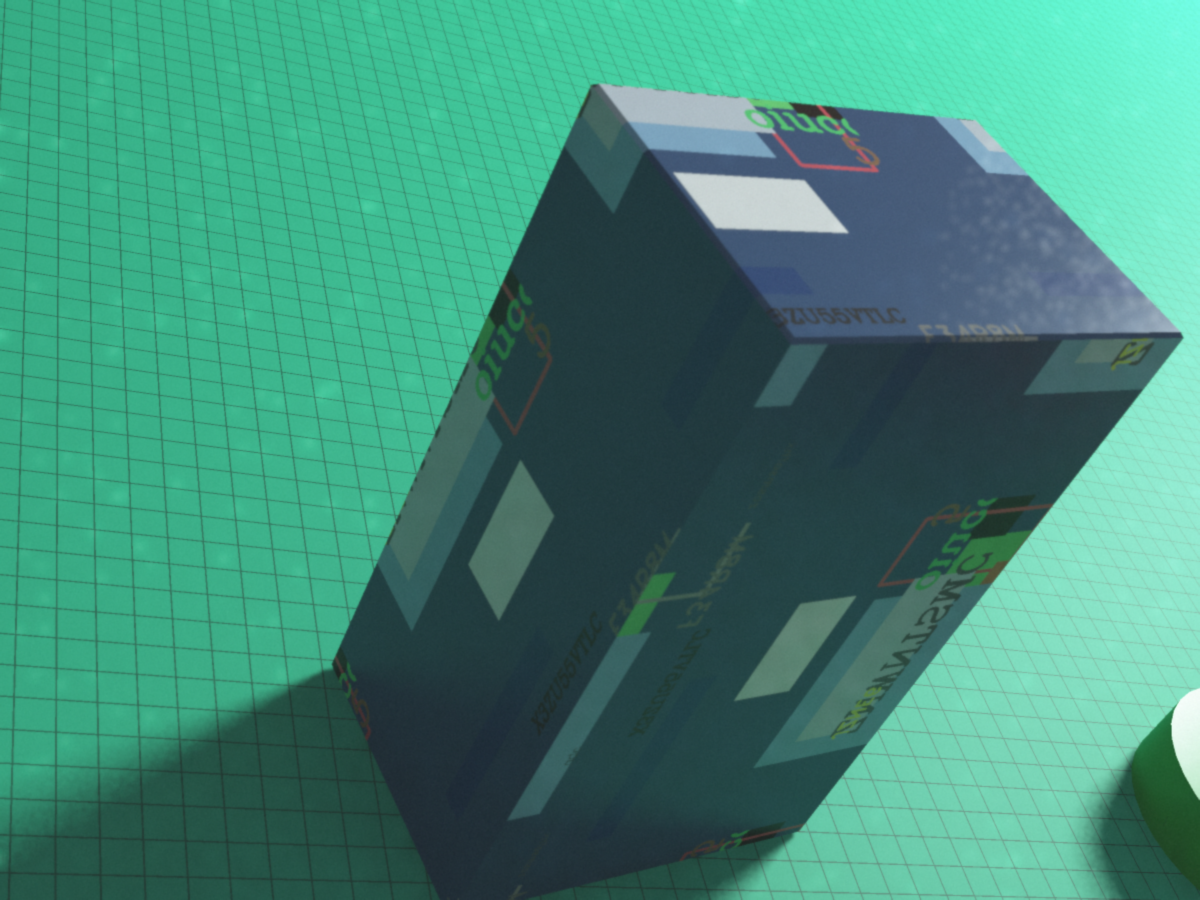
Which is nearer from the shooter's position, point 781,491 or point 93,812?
point 781,491

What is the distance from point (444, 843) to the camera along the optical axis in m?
0.335

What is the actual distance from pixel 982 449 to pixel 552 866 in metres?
0.124

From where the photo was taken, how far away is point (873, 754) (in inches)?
16.61

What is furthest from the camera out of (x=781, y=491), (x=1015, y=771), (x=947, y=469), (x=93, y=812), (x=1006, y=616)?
(x=1006, y=616)

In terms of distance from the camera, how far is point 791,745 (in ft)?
1.155

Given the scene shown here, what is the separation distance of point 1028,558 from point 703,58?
0.283m

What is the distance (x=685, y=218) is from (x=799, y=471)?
4.5cm

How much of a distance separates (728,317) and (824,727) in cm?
12.9

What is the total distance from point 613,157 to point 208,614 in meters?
0.154

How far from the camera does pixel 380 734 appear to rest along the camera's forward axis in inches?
13.97

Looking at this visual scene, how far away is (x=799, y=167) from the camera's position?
0.288 metres

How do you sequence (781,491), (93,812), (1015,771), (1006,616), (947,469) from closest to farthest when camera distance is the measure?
1. (781,491)
2. (947,469)
3. (93,812)
4. (1015,771)
5. (1006,616)

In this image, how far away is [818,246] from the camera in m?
0.269

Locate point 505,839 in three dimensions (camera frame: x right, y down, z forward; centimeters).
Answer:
(-1.8, 7.5, 32.1)

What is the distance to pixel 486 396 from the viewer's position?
31.4 centimetres

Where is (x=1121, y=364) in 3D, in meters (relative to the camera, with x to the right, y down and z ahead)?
(0.093, -0.015, 0.296)

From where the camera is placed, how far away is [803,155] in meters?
0.292

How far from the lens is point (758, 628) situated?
1.003 ft

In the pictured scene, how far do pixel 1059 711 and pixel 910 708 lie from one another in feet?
0.172

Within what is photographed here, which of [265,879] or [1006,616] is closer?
[265,879]

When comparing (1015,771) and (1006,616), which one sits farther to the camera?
(1006,616)

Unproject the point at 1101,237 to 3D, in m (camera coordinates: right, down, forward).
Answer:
(0.218, -0.092, 0.723)
